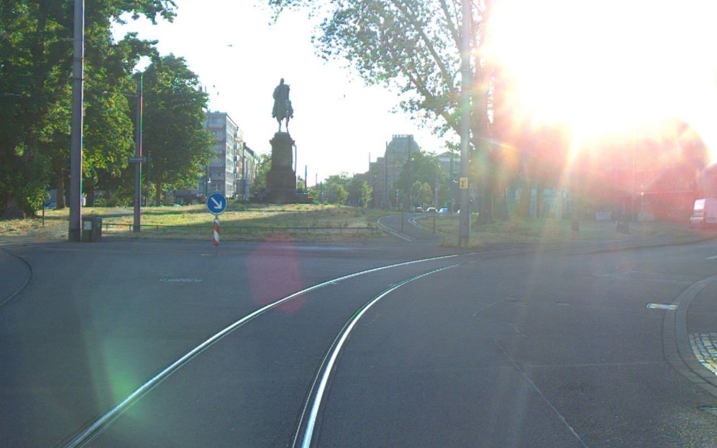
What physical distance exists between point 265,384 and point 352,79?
34416 millimetres

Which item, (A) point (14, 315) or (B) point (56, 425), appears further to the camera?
(A) point (14, 315)

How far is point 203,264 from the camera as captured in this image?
73.2ft

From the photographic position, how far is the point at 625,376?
8.52 m

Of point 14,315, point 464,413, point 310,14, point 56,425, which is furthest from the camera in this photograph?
point 310,14

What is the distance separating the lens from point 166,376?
8210 millimetres

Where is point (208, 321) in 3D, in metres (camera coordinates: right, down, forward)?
(-1.96, 1.22, 11.84)

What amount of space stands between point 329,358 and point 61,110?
37067 millimetres

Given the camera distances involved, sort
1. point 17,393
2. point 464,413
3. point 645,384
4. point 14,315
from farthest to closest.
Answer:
point 14,315 → point 645,384 → point 17,393 → point 464,413

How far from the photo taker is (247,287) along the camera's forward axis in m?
16.6

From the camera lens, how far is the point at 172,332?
35.4 ft

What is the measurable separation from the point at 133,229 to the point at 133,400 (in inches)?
1462

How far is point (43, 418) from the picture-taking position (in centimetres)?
647

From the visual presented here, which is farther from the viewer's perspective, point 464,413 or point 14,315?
point 14,315

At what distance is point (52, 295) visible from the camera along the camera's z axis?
1476cm

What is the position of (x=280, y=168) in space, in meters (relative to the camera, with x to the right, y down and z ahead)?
(-6.77, -4.66, 78.50)

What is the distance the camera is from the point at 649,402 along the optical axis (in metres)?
7.44

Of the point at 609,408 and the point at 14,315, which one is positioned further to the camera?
the point at 14,315

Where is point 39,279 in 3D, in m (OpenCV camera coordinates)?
(-6.30, 1.04, 17.93)

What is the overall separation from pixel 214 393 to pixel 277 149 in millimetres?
71719

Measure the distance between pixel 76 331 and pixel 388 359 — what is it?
12.9ft

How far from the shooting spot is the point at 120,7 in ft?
142

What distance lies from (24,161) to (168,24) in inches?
476
